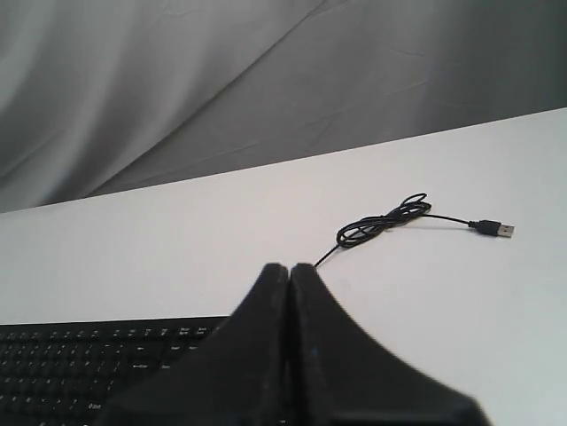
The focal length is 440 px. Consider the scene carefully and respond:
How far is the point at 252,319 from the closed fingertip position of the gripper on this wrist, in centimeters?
3.8

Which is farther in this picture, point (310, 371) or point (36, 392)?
point (36, 392)

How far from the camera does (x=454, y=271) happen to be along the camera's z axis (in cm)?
41.4

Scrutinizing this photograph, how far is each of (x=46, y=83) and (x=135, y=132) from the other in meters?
0.242

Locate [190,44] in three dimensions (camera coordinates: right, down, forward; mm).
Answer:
(-219, -358, 1048)

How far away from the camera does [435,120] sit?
1.063 meters

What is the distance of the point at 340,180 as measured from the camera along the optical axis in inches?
24.56

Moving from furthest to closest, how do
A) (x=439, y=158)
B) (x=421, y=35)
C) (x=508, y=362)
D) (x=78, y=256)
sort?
(x=421, y=35) > (x=78, y=256) > (x=439, y=158) > (x=508, y=362)

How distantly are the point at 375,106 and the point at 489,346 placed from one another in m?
0.807

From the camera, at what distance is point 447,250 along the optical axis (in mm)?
440

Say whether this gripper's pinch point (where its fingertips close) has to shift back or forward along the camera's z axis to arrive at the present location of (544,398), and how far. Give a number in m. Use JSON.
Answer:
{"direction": "forward", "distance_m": 0.173}

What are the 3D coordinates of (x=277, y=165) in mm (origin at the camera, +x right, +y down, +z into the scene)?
(-8, -49, 729)

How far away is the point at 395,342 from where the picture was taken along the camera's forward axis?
1.202 feet

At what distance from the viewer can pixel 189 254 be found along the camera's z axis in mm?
575

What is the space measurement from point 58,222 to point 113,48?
490 millimetres

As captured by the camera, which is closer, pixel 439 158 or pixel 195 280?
pixel 195 280

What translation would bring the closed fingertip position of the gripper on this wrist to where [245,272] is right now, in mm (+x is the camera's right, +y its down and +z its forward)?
(-44, 55, 386)

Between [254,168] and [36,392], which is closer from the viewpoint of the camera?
[36,392]

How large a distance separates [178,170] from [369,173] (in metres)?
0.760

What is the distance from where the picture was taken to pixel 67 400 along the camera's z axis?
15.29 inches

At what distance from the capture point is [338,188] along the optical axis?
0.606 metres

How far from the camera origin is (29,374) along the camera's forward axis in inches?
16.86

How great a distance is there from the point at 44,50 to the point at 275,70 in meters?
0.571

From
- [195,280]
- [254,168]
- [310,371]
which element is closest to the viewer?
[310,371]

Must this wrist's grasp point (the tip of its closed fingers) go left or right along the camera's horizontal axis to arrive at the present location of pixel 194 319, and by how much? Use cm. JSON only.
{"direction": "left", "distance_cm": 8.8}

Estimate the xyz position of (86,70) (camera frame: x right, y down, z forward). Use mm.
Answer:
(-491, -311, 1101)

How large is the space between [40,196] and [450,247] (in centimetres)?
120.5
